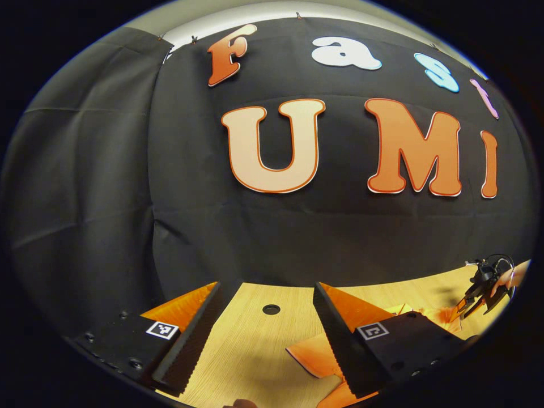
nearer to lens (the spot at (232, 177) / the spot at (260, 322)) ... spot at (260, 322)
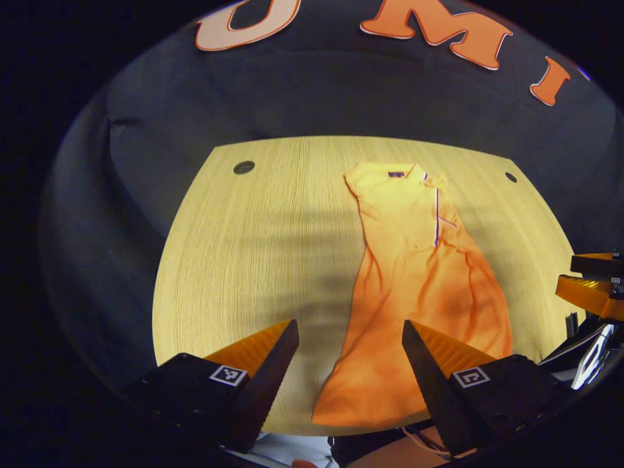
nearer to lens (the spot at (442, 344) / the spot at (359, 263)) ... spot at (442, 344)
